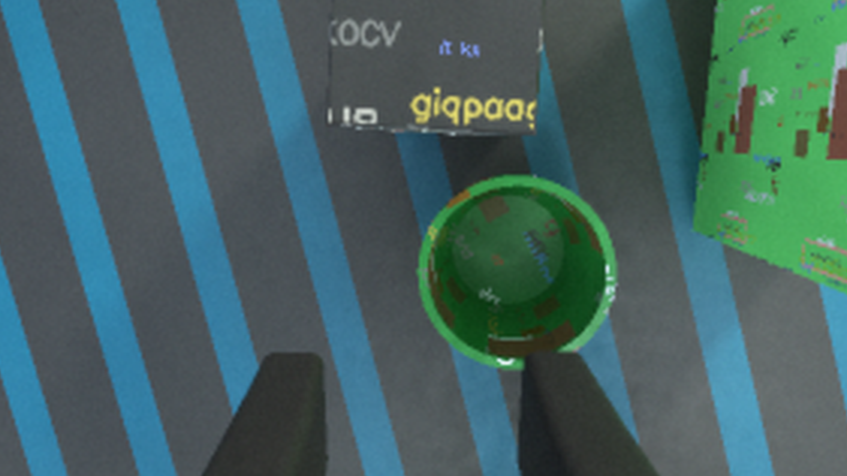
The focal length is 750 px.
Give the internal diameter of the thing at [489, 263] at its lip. About 6.4 centimetres
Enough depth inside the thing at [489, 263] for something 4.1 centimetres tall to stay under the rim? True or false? True
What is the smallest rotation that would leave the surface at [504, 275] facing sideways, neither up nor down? About 90°
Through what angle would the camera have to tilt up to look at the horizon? About 82°
